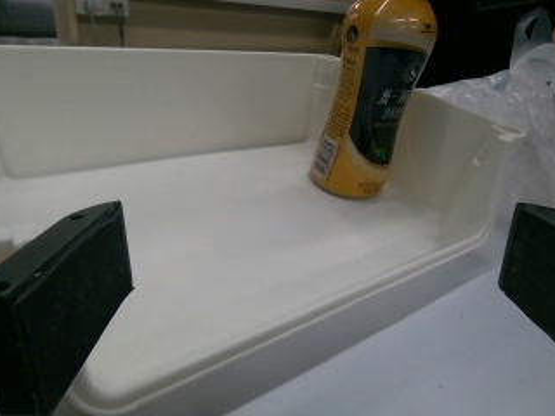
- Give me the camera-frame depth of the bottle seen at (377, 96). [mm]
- 254mm.
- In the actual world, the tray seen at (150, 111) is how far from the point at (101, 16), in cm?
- Around 128.5cm, point to point.
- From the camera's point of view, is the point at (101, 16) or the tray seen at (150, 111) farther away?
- Looks like the point at (101, 16).
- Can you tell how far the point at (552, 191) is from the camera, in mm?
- I'd say 275mm.
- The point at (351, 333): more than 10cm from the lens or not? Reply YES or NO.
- YES
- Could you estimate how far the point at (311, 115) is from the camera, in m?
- Estimated at 0.365m.
